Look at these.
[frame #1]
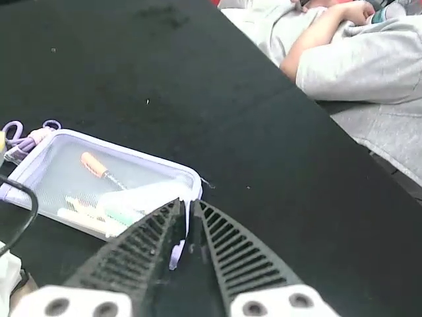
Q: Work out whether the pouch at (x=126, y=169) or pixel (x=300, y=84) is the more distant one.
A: Pixel (x=300, y=84)
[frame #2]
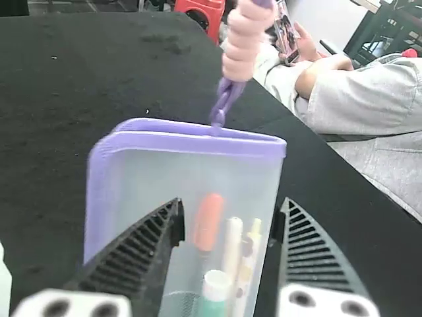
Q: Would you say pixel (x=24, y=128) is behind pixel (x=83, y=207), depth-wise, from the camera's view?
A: Yes
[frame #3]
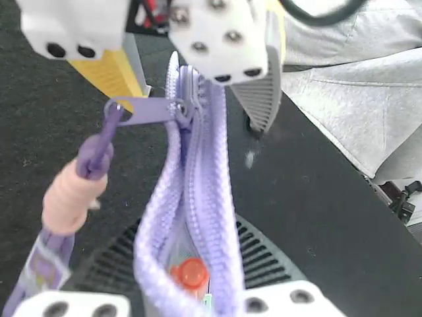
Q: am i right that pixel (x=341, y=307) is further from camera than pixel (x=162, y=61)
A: No
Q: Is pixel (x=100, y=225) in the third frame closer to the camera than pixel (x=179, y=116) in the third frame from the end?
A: Yes
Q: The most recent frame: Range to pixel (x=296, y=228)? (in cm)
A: 33.5 cm
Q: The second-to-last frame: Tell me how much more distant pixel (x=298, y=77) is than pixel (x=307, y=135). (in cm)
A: 29.3 cm
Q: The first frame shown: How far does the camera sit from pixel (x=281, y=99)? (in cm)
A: 52.3 cm
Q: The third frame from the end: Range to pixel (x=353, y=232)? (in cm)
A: 41.3 cm
